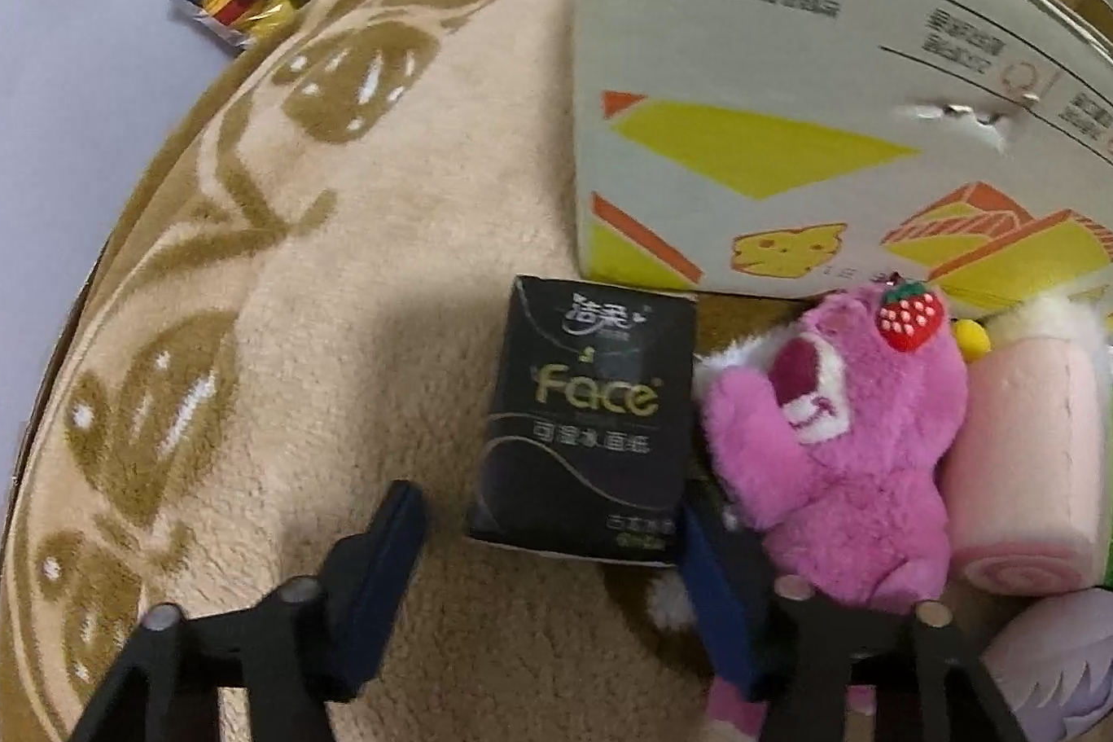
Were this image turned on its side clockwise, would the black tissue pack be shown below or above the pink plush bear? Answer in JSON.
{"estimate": "above"}
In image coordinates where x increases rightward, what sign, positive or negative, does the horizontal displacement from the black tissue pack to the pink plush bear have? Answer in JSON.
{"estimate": "positive"}
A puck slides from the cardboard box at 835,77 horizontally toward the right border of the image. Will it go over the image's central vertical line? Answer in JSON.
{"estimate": "no"}
